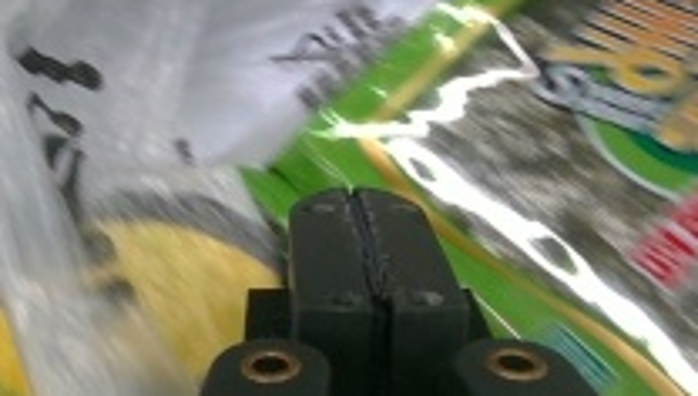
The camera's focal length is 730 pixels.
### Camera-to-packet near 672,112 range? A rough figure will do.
141 mm

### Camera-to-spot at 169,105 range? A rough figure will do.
182 mm

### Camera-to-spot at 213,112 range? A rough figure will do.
182 mm

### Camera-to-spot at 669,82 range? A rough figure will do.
143 mm

